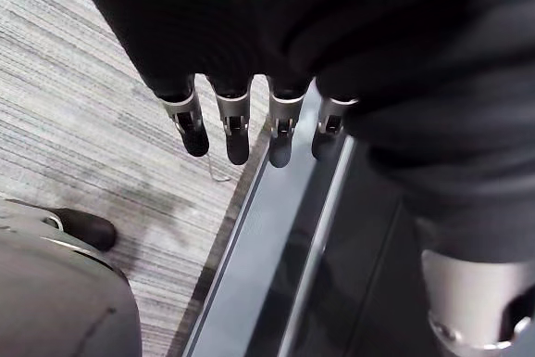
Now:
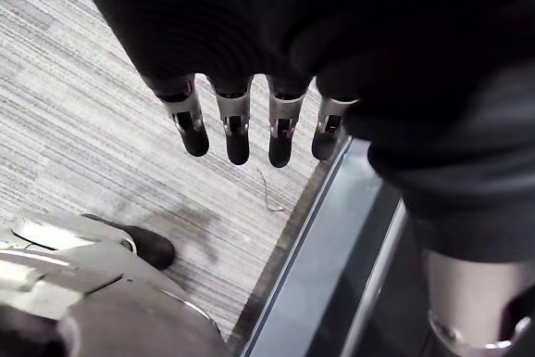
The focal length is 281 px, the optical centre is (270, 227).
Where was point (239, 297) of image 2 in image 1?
[192, 271]
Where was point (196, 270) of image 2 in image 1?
[142, 248]
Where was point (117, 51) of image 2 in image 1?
[19, 10]
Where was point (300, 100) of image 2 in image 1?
on the gripper
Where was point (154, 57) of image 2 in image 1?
on the gripper
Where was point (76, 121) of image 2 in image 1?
out of view
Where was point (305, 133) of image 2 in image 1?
hidden
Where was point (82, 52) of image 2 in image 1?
out of view
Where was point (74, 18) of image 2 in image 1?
out of view
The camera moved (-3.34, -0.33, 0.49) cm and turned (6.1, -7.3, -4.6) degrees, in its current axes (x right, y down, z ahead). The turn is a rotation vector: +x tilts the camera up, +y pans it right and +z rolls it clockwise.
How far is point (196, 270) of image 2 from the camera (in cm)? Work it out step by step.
Same point in image 1: (142, 248)
Lens distortion: small
Corrected for the turn = (142, 248) rotated by (-6.1, 7.3, 4.6) degrees = (180, 268)
Disparity in x = 180 - 196 = -16 px
Pixels from centre = 180 - 270 = -90 px
Depth = (focal length * move right - pixels from centre * move ahead) / disparity = (281 * (-3.34) - (-90) * 0.49) / (-16) = (-938.54 - (-44.1)) / (-16) = -894.44 / (-16) = 55.9 cm
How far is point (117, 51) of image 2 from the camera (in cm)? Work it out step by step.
Same point in image 1: (19, 10)
Lens distortion: too large to triangulate
Estimated depth: about 53.6 cm
